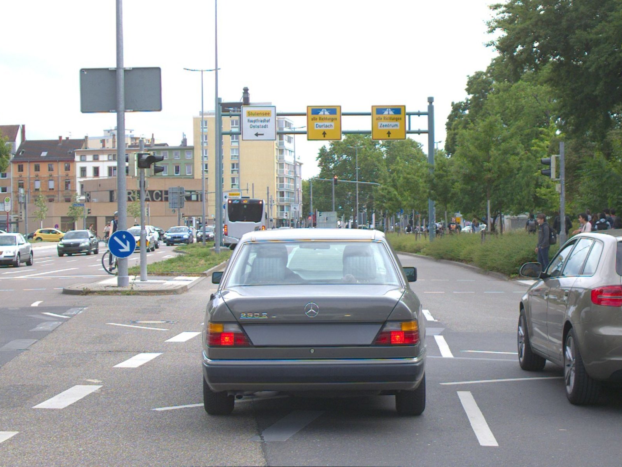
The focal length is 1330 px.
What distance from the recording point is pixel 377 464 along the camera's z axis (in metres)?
8.39

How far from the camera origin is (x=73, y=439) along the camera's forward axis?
9280 millimetres

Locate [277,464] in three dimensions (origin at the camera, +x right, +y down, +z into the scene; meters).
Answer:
(-0.21, 1.44, 8.38)

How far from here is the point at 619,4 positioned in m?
53.8

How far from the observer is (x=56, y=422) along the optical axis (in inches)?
392

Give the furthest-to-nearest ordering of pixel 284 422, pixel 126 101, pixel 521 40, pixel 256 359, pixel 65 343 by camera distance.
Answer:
pixel 521 40, pixel 126 101, pixel 65 343, pixel 284 422, pixel 256 359

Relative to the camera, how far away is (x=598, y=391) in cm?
1023

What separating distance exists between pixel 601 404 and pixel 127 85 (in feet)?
65.1

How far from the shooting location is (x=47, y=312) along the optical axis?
21.0 metres

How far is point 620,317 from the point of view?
997cm

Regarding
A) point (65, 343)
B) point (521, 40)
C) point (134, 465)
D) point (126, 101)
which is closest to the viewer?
point (134, 465)

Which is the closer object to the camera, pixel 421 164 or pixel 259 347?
pixel 259 347

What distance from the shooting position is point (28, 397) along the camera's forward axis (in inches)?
447

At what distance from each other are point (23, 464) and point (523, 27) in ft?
156

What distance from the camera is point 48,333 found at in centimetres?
1733

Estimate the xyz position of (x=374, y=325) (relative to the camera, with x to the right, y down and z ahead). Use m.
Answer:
(0.42, 0.61, 8.85)

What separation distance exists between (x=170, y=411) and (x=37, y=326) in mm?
8345

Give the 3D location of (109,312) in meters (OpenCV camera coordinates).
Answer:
(-3.17, 1.23, 20.93)

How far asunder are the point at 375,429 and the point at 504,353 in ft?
19.3

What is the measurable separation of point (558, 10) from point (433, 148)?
20912mm

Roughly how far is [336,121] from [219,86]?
608cm

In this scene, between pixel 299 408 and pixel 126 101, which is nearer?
pixel 299 408
